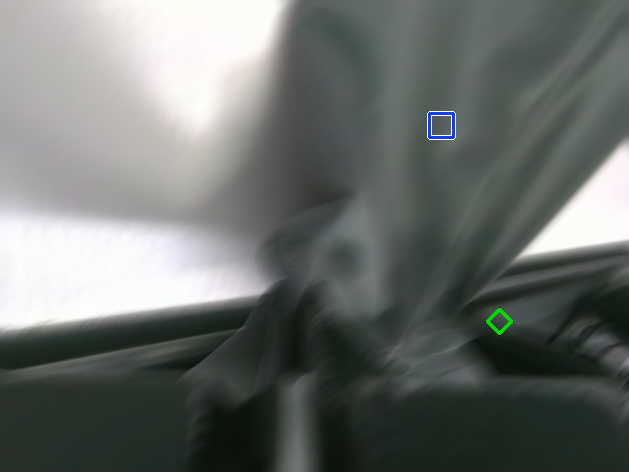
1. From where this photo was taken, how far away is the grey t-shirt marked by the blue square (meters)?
Seen from the camera, the grey t-shirt marked by the blue square lies at a depth of 0.176 metres.
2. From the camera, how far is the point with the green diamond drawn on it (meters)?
In this image, the depth of the point with the green diamond drawn on it is roughly 0.331 metres.
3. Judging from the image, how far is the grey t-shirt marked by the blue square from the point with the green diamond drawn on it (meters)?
The estimated distance from the point with the green diamond drawn on it to the grey t-shirt marked by the blue square is 0.203 metres.
